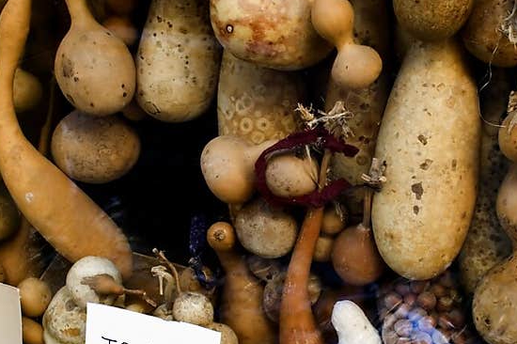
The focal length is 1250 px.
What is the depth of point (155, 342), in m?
1.214
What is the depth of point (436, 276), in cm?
116.4
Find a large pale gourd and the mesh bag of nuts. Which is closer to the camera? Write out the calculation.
Large pale gourd: at (37, 169), depth ≈ 130.5 cm
Mesh bag of nuts: at (432, 336), depth ≈ 114.1 cm
Compare the depths: 114.1 < 130.5
Answer: mesh bag of nuts
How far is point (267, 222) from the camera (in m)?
1.190
